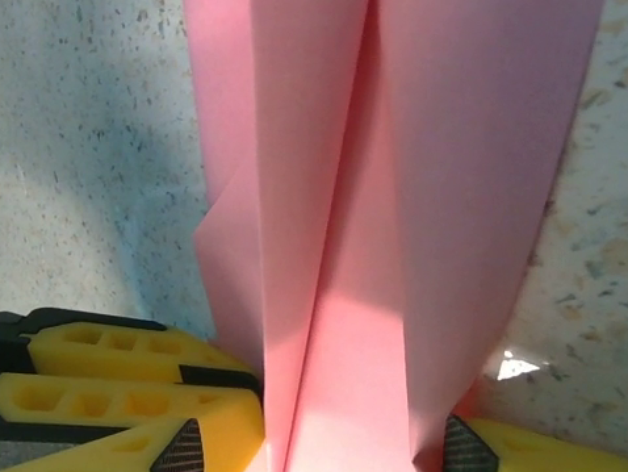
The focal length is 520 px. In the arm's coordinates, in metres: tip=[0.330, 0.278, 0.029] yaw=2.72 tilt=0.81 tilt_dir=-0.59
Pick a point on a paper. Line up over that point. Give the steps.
Paper: pixel (388, 79)
Where the gripper would land: (394, 396)
Offset right in the picture ≈ -0.001 m
Offset up in the picture ≈ 0.062 m
Picture right, in the arm's axes = (cos(yaw), sin(yaw)) = (cos(2.72), sin(2.72)) = (-0.912, 0.409)
Picture up, in the arm's axes = (-sin(yaw), cos(yaw)) = (-0.409, -0.912)
Move = offset right · picture right + offset up · picture up = -0.001 · (-0.912, 0.409) + 0.062 · (-0.409, -0.912) = (-0.024, -0.057) m
Goal = tip + move = (0.330, 0.278) + (-0.024, -0.057) = (0.306, 0.221) m
Length of the move = √((-0.024)² + (-0.057)²) = 0.062 m
Lined up before the move (within 0.02 m)? 0.062 ≥ 0.02, so no
